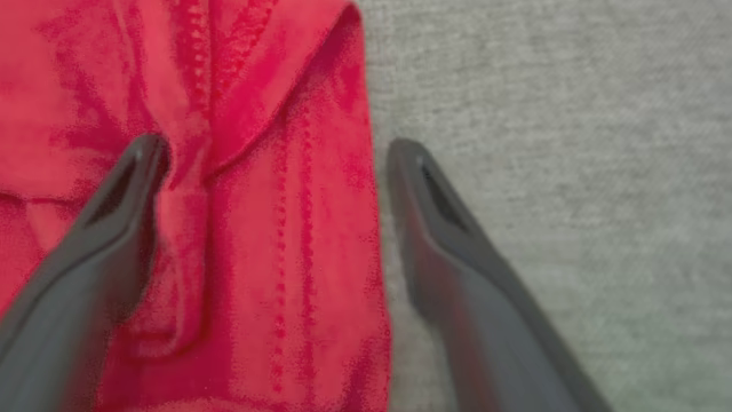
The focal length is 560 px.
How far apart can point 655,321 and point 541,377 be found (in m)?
0.028

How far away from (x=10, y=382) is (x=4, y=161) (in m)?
0.052

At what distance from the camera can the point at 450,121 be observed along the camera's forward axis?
10.1 cm

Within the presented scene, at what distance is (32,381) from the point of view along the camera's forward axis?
61 millimetres

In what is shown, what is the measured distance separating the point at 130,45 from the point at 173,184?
2.8 cm

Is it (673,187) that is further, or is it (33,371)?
(673,187)

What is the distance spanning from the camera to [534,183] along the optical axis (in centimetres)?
9.6

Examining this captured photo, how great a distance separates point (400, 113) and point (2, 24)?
3.18 inches

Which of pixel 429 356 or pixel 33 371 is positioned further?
pixel 429 356

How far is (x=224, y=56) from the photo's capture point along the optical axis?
0.324 feet

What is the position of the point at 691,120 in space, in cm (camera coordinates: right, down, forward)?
(5.3, -1.5, 9.9)

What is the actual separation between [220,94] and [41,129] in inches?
1.35

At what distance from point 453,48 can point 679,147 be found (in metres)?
0.040

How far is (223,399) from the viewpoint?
3.28 inches

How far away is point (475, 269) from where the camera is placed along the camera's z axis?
8.1 centimetres

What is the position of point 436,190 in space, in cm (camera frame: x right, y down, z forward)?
(1.1, -0.3, 9.3)

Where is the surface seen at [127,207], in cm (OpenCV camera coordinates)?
(-3.6, 0.0, 8.2)

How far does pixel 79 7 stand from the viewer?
0.322 ft

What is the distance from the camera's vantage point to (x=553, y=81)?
0.102 m

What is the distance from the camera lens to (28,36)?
0.320 feet
